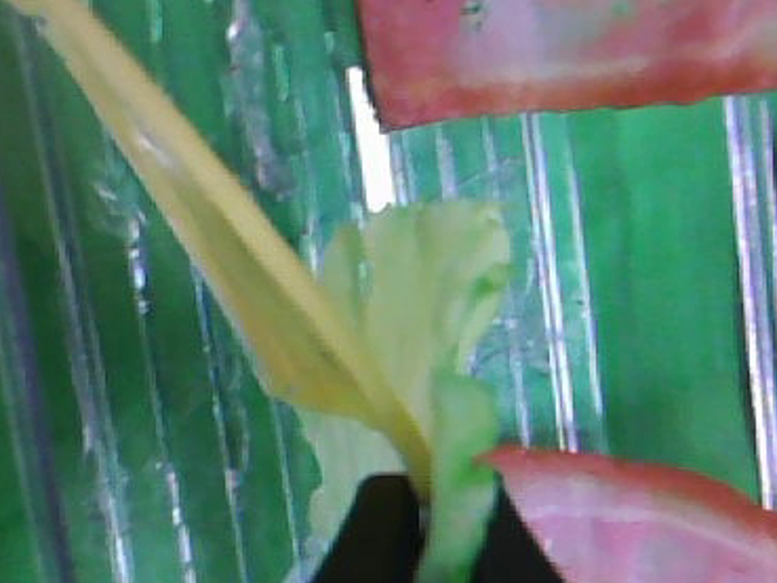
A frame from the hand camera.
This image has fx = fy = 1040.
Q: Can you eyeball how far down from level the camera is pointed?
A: 63 degrees
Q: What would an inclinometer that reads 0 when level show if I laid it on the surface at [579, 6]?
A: 66 degrees
